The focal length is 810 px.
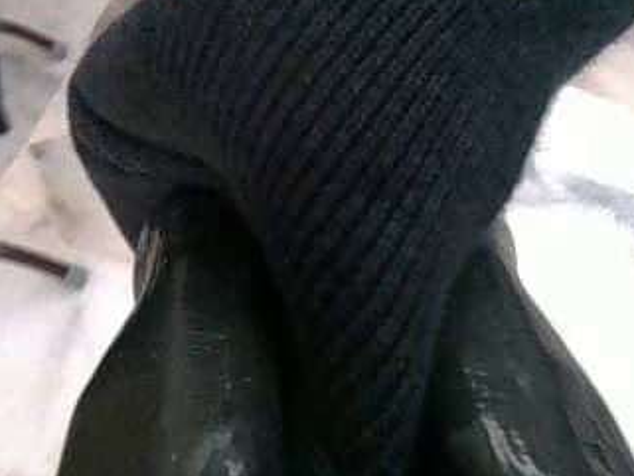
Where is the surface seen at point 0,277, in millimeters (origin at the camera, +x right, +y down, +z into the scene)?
(-395, 49, 977)

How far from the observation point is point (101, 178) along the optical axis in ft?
0.316

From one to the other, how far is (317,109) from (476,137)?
1.2cm

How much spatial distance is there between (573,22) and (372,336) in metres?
0.029

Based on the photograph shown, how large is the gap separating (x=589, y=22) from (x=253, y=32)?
1.05 inches

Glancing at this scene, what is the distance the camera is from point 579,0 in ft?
0.202

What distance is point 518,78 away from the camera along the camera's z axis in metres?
0.061

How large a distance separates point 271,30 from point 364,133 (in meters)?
0.011

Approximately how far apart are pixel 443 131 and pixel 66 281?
0.973 metres

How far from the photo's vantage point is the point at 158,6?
0.225 ft

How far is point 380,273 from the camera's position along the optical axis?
5.7 centimetres

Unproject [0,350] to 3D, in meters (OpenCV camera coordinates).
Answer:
(-0.369, 0.131, 0.918)

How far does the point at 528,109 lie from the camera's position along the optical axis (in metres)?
0.063

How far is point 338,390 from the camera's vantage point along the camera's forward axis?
0.058m

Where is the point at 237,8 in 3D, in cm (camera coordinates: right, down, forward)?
(-0.6, -1.8, 6.0)

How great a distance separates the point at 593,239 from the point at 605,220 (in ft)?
0.124

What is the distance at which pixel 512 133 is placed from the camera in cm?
6.2

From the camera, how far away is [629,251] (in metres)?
1.012
